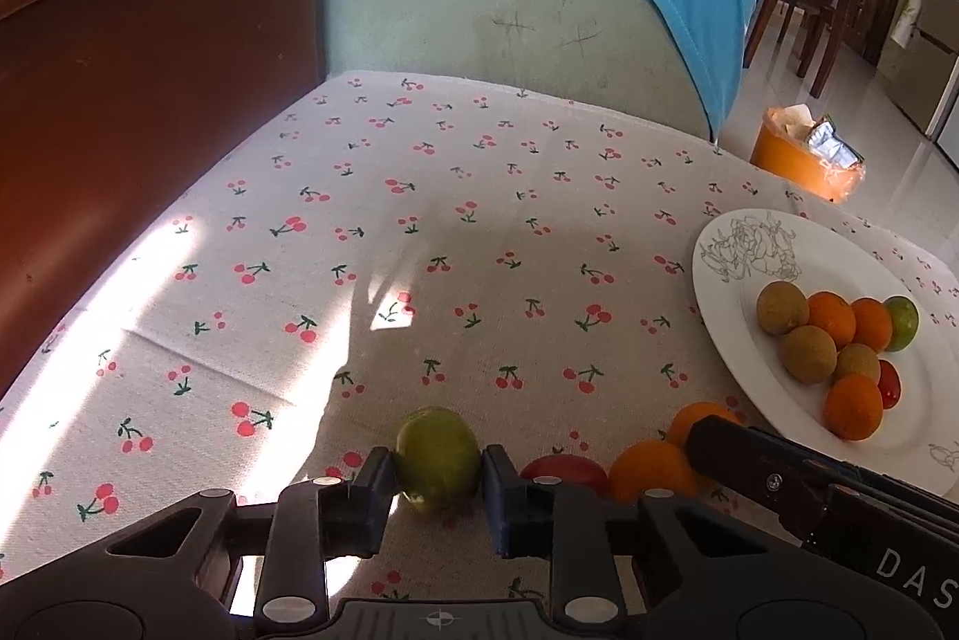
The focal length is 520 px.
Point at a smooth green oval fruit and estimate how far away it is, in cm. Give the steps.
Position in the image: (435, 444)
Opposite edges: (418, 410), (453, 505)
Size in pixels = √((453 - 418)² + (505 - 410)²) = 101 px
Actual size ≈ 3.0 cm
Depth = focal length · actual size / size in pixels = 520 · 3.0 / 101 = 15.4 cm
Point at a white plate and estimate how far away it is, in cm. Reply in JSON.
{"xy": [746, 251], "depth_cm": 25.9}
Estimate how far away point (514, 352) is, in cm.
21.3
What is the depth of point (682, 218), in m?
0.290
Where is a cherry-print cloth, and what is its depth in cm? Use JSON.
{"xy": [404, 244], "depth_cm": 24.9}
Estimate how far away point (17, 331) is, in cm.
17.7
